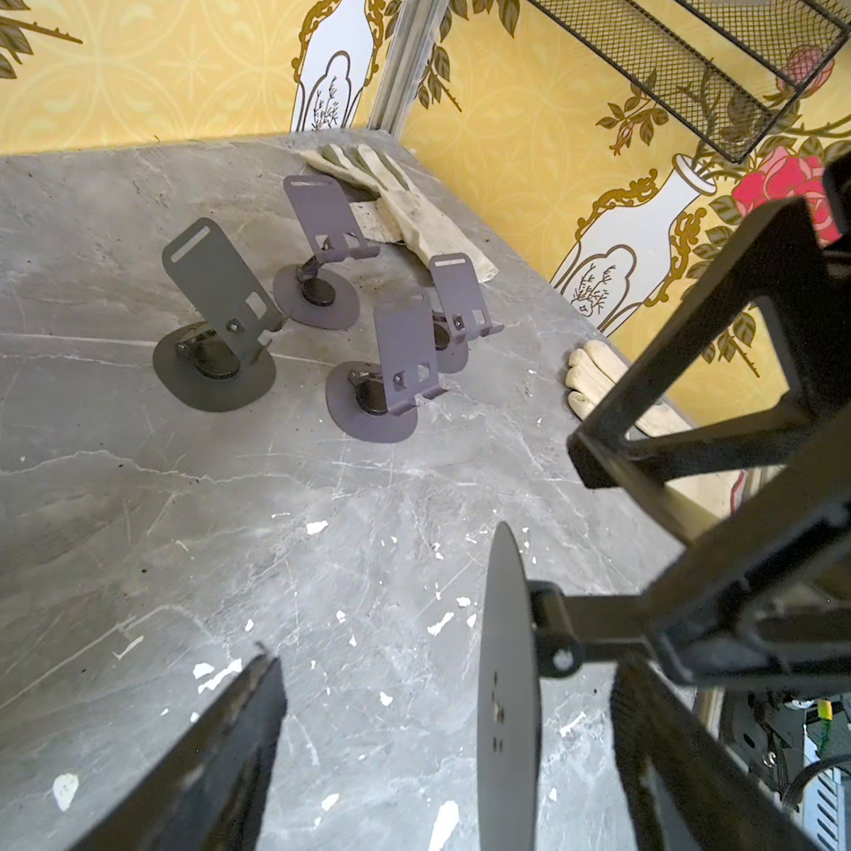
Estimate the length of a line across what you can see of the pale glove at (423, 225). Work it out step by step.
Actual span: about 26.4 cm
Endpoints: (330, 144), (487, 280)
Span in pixels = sqrt((487 - 330)^2 + (280 - 144)^2) = 208 px
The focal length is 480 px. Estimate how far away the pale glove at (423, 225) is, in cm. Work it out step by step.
Distance = focal length * actual span / span in pixels = 480 * 26.4 / 208 = 60.9 cm
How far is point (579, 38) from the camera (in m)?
0.555
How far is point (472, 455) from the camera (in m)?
0.434
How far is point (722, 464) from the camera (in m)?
0.145
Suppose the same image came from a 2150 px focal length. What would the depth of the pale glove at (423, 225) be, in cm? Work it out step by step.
Distance = focal length * actual span / span in pixels = 2150 * 26.4 / 208 = 272.9 cm
